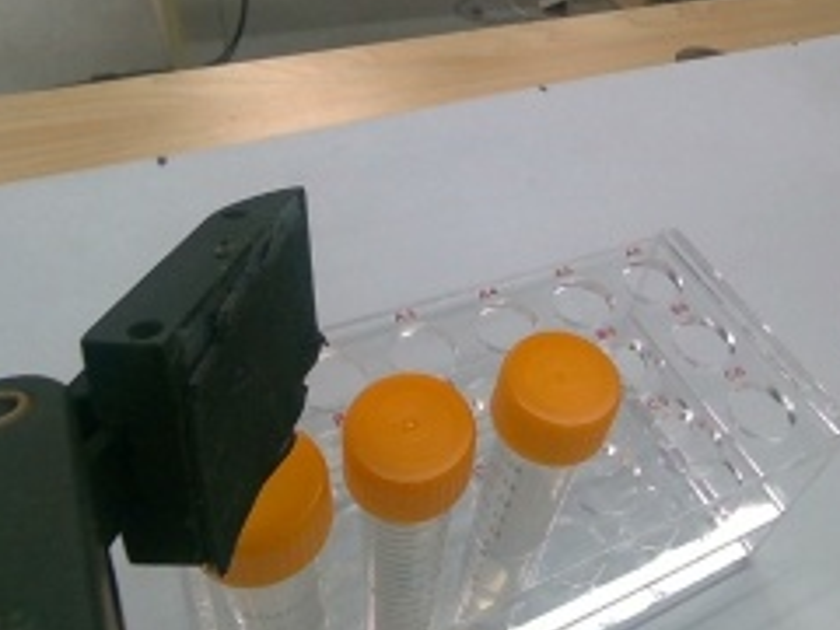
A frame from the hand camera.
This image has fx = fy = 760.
Would you mind estimating how wide the orange cap at (554, 393) is? No need to be exact.

2cm

Along the viewing direction, how far away is the orange cap at (554, 393)?
a: 9cm b: 12cm c: 18cm

b

